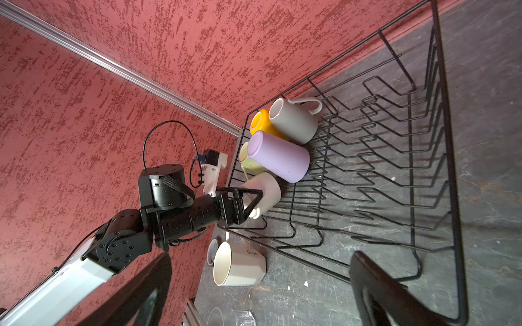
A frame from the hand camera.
Q1. On a round trip from its current spot to the lilac tumbler and back, does the gripper's outbound leg head left in the camera view?
A1. no

Q2. In the camera view, which side of the lilac tumbler, left or right, faces away from the gripper?
A2. right

